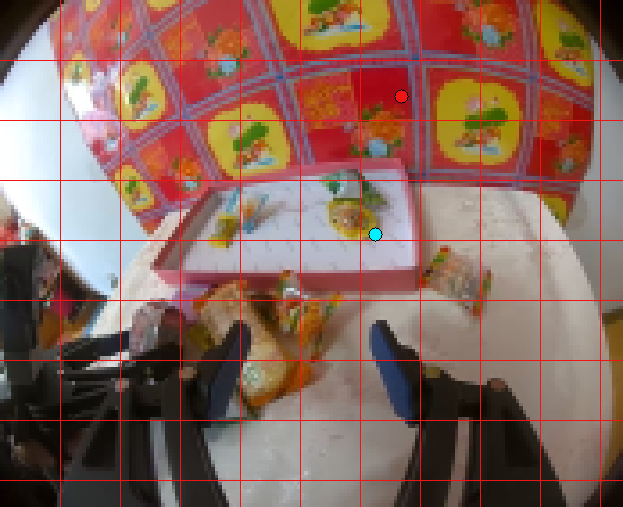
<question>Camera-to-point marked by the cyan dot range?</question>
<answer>22.5 centimeters.</answer>
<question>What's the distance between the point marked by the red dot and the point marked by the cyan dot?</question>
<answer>15.6 centimeters.</answer>
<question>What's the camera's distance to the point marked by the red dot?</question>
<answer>19.9 centimeters.</answer>
